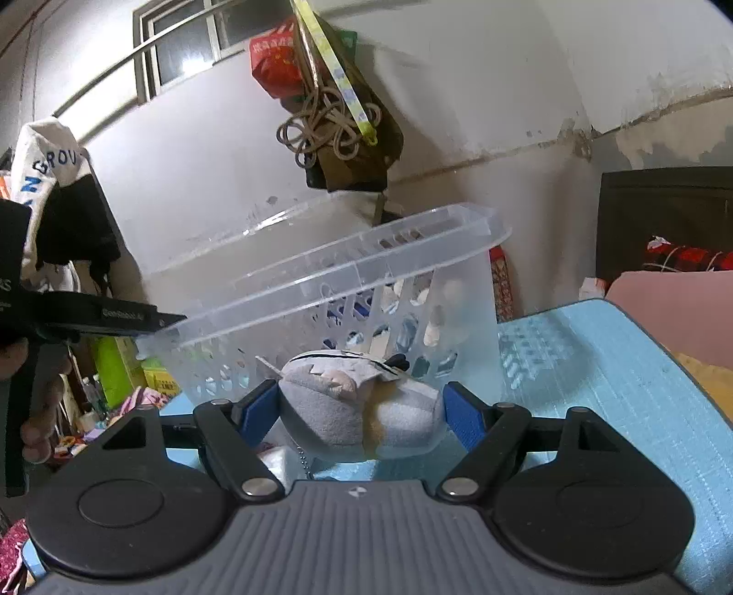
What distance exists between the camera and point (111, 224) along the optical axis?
1045 millimetres

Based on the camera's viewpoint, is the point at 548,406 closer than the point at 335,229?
Yes

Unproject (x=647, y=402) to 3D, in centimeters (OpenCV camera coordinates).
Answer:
(17.1, 5.8, 14.6)

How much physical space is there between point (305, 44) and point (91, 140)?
1.03 m

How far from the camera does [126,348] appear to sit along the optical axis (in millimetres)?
1029

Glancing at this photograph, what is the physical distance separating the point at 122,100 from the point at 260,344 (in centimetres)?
146.6

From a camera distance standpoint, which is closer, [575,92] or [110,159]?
[575,92]

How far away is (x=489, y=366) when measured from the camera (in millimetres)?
201

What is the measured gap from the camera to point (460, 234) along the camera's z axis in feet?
0.52

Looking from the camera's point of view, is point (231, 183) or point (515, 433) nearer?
point (515, 433)

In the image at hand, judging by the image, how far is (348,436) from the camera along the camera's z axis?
0.395 feet

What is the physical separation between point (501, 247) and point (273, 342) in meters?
0.98

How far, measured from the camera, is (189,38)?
0.93 m

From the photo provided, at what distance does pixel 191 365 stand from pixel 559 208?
1.20 meters

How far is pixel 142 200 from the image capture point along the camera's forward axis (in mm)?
1049

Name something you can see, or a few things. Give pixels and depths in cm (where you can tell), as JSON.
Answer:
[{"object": "clear plastic basket", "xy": [348, 275]}, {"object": "grey-and-white plush toy", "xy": [362, 412], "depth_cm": 12.0}, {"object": "blue mat", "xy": [596, 366], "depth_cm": 20.0}]

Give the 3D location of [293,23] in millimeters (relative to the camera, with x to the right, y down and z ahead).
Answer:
(-209, -865, 754)

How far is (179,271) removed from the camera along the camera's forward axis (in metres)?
1.11
